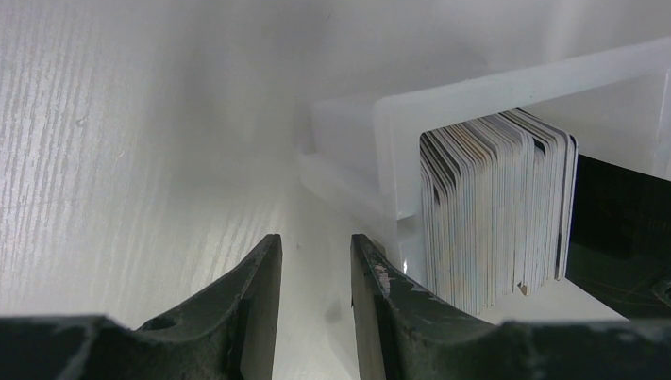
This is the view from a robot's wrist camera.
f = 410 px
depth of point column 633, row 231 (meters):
0.126
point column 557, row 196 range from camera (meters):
0.127
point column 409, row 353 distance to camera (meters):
0.052
